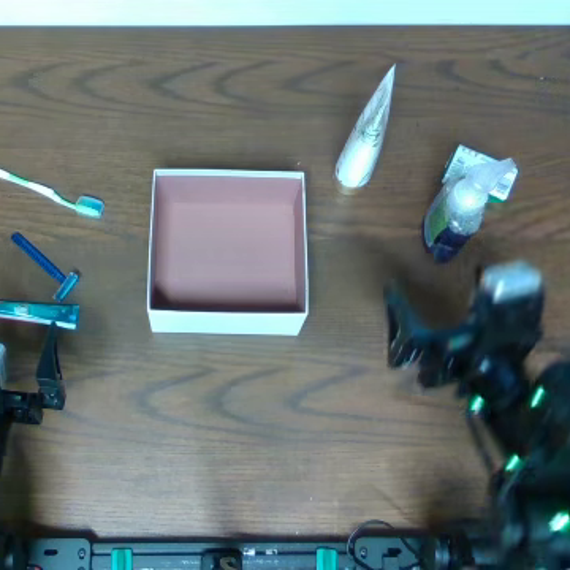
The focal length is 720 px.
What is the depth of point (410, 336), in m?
0.63
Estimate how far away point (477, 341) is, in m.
0.63
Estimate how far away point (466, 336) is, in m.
0.63
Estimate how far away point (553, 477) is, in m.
0.56
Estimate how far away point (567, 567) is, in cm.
52.7
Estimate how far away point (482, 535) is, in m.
0.70
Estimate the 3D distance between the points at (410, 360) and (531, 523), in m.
0.17
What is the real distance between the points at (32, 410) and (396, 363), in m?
0.35
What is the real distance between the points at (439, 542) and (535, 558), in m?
0.19
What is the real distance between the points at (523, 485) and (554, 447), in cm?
6.2
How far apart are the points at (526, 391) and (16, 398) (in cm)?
44.7
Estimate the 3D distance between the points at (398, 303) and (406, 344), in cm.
4.7
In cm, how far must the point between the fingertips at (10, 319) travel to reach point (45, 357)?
7.1
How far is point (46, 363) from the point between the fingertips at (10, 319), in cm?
7.8
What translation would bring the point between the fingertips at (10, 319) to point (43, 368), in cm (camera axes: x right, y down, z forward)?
4.5, 4.5, -5.2
